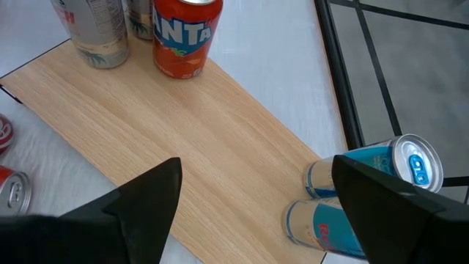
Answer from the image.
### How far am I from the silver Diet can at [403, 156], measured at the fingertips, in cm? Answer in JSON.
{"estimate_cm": 16.0}

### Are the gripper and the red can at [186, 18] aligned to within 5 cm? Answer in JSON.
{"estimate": false}

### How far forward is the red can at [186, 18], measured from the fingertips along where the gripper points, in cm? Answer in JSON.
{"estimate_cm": 13.5}

